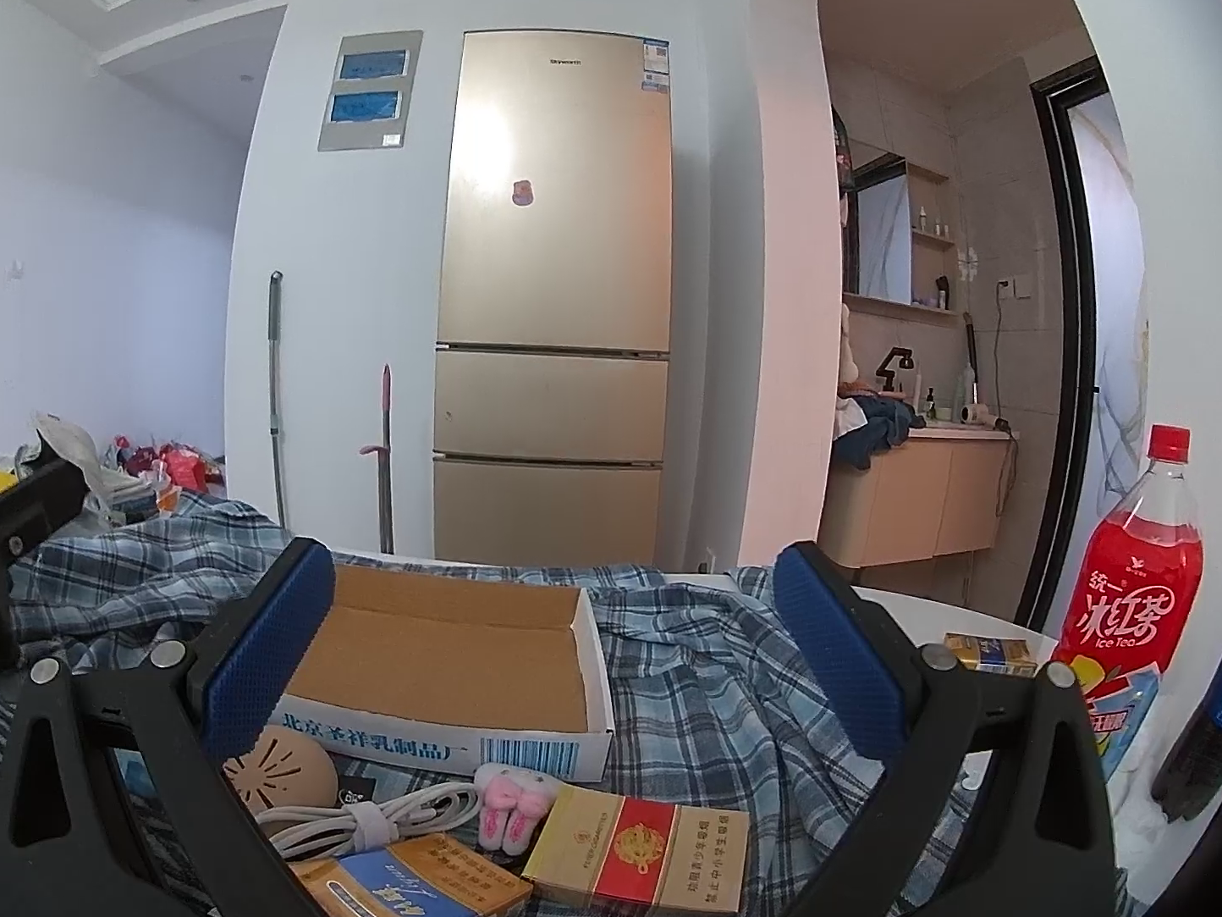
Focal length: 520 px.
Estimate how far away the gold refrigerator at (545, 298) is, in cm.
116.5
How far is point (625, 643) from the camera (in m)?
0.38
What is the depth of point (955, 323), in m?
1.62
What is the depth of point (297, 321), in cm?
163.7
